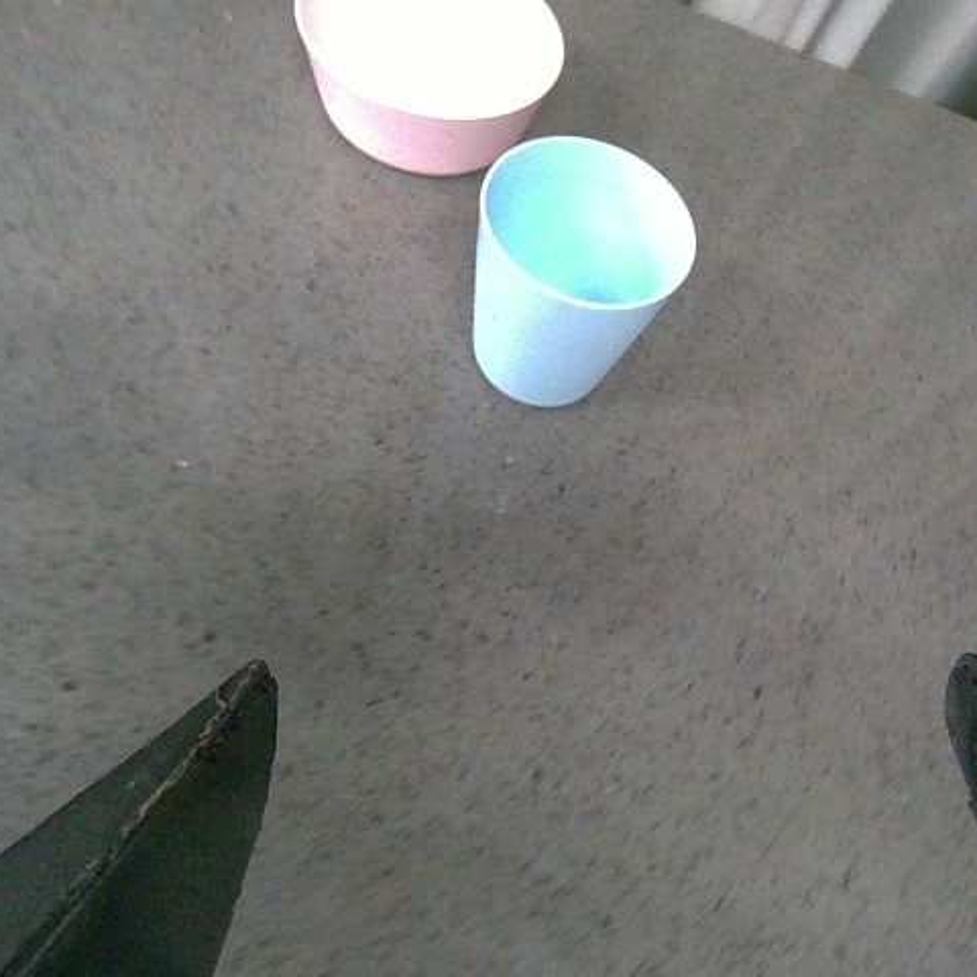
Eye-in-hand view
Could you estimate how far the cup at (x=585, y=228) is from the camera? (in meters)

The cup at (x=585, y=228) sits about 0.320 meters away.

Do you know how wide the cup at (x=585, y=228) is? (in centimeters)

I'd put it at 7.1 centimeters.

